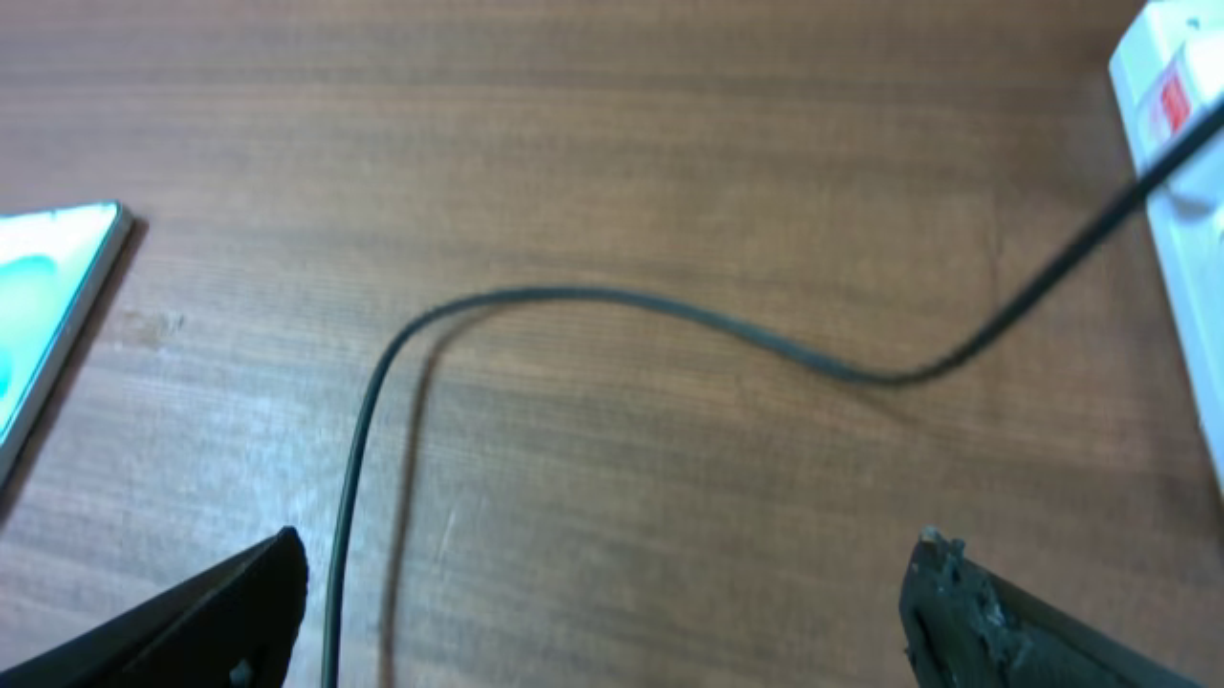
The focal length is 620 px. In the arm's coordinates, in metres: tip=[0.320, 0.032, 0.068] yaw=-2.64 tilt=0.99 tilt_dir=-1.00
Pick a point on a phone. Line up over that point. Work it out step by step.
Phone: pixel (62, 245)
Where the gripper would land: (638, 634)
Error right in the image: about -0.237 m
Error up in the image: about 0.146 m
Image right, in the arm's axes = (cos(yaw), sin(yaw)) = (cos(-2.64), sin(-2.64)) = (-0.877, -0.481)
Image up, in the arm's axes = (-sin(yaw), cos(yaw)) = (0.481, -0.877)
Move = error right * image right + error up * image up = -0.237 * (-0.877, -0.481) + 0.146 * (0.481, -0.877) = (0.278, -0.014) m
Goal = tip + move = (0.320, 0.032) + (0.278, -0.014) = (0.598, 0.018) m
Distance to move = sqrt(0.278^2 + (-0.014)^2) = 0.278 m
Lined up before the move (within 0.02 m)? 0.278 >= 0.02, so no
